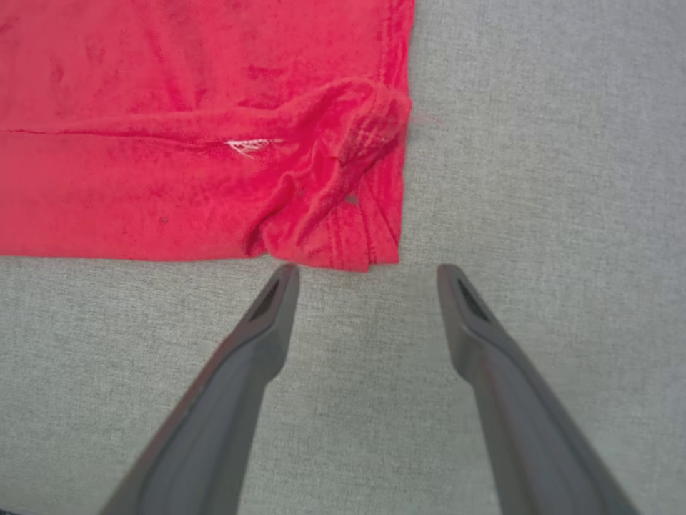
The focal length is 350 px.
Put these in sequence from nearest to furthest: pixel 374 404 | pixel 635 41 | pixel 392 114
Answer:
pixel 392 114
pixel 374 404
pixel 635 41

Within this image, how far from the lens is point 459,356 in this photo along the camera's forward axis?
86 millimetres

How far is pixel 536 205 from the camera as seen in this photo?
7.03 inches

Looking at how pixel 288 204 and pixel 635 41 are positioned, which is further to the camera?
pixel 635 41

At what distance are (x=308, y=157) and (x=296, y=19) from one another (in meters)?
0.092

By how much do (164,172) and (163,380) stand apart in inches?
4.02

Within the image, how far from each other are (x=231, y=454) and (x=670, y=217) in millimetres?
239

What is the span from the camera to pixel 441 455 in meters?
0.170

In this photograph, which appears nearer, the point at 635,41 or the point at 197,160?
the point at 197,160

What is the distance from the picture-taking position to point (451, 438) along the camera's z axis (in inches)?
6.70

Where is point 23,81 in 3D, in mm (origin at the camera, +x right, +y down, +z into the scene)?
(-176, -96, 191)

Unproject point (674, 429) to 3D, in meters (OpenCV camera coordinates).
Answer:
(0.174, 0.091, 0.168)

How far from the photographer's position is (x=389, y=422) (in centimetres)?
17.1

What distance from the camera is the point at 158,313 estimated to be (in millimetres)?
178

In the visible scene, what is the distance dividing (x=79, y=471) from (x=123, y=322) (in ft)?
0.260

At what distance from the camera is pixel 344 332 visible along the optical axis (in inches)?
6.88

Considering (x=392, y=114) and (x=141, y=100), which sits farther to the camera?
(x=141, y=100)

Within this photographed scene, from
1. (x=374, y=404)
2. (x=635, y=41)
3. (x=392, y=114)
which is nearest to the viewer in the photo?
(x=392, y=114)

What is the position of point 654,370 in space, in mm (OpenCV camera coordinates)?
(164, 60, 170)

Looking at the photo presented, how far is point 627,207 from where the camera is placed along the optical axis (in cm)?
17.9

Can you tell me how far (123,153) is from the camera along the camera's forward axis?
0.173 metres

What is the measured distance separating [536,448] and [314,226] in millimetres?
123

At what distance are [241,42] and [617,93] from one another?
0.703ft
